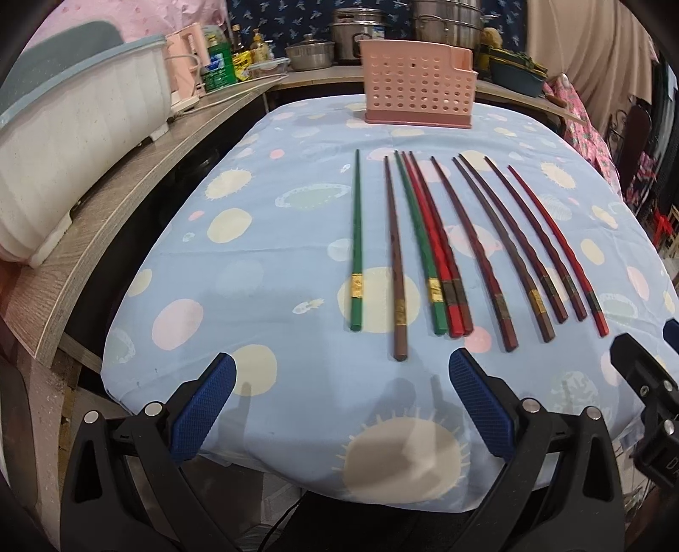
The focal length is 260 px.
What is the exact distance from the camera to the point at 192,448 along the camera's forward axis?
6.2 centimetres

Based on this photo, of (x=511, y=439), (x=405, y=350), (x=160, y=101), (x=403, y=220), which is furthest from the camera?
(x=160, y=101)

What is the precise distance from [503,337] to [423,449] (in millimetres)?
85

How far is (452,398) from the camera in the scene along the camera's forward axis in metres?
0.12

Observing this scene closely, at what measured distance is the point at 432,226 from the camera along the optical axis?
201mm

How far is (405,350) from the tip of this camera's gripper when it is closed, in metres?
0.04

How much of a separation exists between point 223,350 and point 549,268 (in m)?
0.26

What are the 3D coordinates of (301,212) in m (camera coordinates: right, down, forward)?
(-0.036, -0.058, 0.234)

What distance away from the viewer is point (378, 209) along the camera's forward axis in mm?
225

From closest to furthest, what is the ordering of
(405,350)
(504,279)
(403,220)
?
(405,350), (504,279), (403,220)

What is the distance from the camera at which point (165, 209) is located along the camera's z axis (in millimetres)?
541

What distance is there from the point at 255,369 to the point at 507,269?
19.1 cm

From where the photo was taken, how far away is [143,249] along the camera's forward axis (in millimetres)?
522

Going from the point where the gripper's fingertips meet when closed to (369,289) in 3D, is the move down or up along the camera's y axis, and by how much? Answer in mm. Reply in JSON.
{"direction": "up", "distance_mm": 25}

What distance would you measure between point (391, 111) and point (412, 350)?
373mm

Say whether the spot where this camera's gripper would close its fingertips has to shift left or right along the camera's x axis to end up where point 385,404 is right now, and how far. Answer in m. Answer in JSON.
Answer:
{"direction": "right", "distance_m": 0.024}

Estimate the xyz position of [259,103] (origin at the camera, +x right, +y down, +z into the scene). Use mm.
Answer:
(-223, -475, 583)

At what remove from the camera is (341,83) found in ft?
1.91

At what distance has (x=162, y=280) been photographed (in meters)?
0.20

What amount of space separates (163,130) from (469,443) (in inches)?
21.58

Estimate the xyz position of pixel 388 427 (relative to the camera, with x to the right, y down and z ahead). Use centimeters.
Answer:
(2.5, 7.9, 11.8)

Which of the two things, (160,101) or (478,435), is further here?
(160,101)

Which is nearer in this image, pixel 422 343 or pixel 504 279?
pixel 422 343

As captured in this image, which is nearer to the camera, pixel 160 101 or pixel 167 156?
pixel 167 156

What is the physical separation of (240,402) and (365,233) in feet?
0.50

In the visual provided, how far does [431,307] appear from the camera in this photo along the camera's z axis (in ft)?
0.53

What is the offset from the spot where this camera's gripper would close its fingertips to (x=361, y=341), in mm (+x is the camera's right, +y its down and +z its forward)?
(13, 4, 21)
